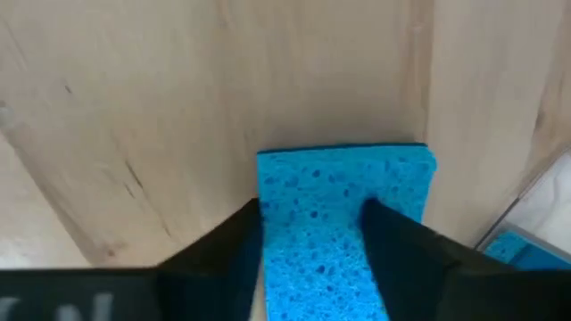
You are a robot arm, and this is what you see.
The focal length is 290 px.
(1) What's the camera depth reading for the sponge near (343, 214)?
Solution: 100 millimeters
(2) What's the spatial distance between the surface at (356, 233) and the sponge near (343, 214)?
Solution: 10 millimeters
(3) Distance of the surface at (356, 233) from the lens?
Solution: 104 millimeters
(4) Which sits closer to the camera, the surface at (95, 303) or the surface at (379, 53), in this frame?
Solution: the surface at (95, 303)
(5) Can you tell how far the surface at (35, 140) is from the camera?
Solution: 90 millimeters
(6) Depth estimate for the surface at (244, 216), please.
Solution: 88 millimeters
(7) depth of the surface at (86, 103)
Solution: 87 millimeters
